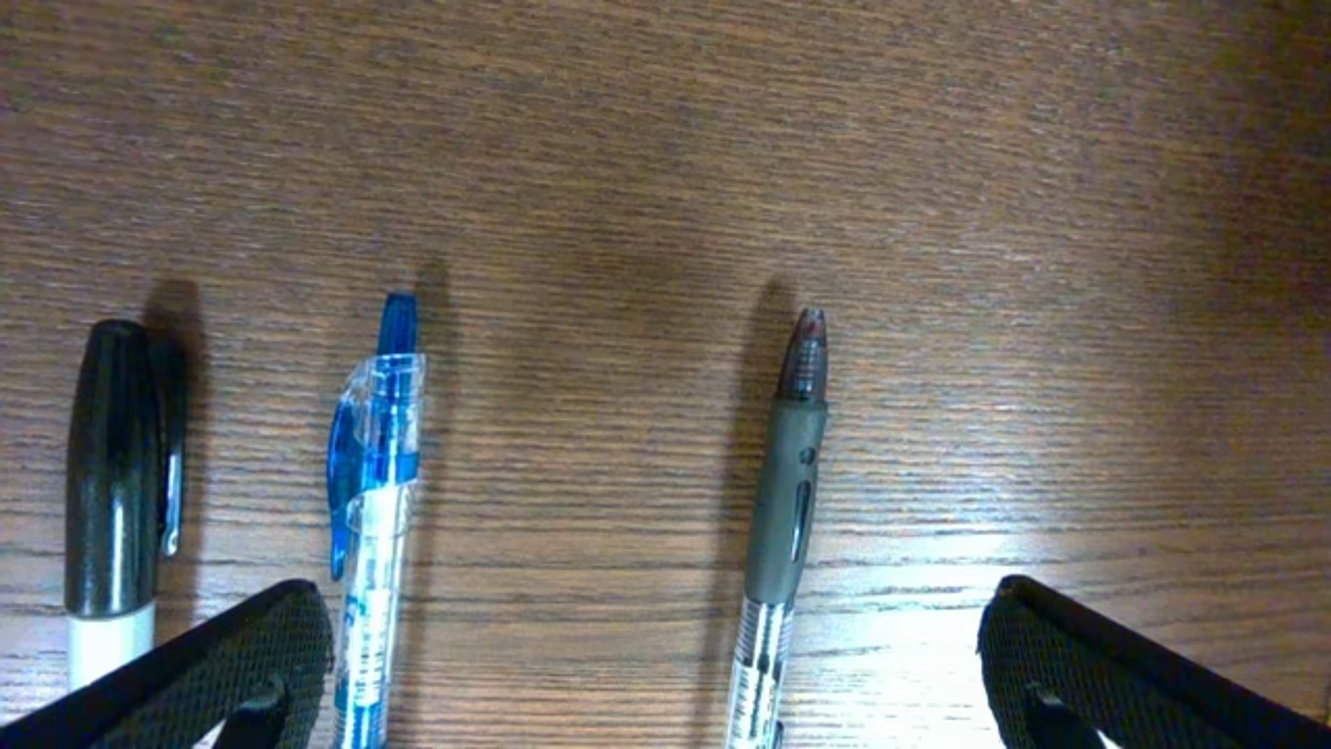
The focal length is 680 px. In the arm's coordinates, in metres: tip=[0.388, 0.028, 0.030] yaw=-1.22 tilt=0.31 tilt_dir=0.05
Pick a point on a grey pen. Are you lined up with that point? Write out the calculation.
Grey pen: pixel (787, 481)
Going straight down, the gripper lands at: (643, 513)
Gap right in the image ≈ 0.027 m
Gap up in the image ≈ 0.008 m
Image right, in the arm's axes = (cos(yaw), sin(yaw)) = (cos(-1.22), sin(-1.22)) = (0.344, -0.939)
Image up, in the arm's axes = (-sin(yaw), cos(yaw)) = (0.939, 0.344)
Move = gap right * image right + gap up * image up = 0.027 * (0.344, -0.939) + 0.008 * (0.939, 0.344) = (0.017, -0.023) m
Target = tip + move = (0.388, 0.028) + (0.017, -0.023) = (0.405, 0.005) m
Distance to move = sqrt(0.017^2 + (-0.023)^2) = 0.029 m
Lined up (within 0.02 m)? 0.029 >= 0.02, so no
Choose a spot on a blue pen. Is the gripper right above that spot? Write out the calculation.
Blue pen: pixel (377, 423)
Going straight down, the gripper lands at: (643, 513)
Gap right in the image ≈ -0.047 m
Gap up in the image ≈ 0.021 m
Image right, in the arm's axes = (cos(yaw), sin(yaw)) = (cos(-1.22), sin(-1.22)) = (0.344, -0.939)
Image up, in the arm's axes = (-sin(yaw), cos(yaw)) = (0.939, 0.344)
Move = gap right * image right + gap up * image up = -0.047 * (0.344, -0.939) + 0.021 * (0.939, 0.344) = (0.004, 0.051) m
Target = tip + move = (0.388, 0.028) + (0.004, 0.051) = (0.392, 0.079) m
Distance to move = sqrt(0.004^2 + 0.051^2) = 0.051 m
Lined up (within 0.02 m)? 0.051 >= 0.02, so no
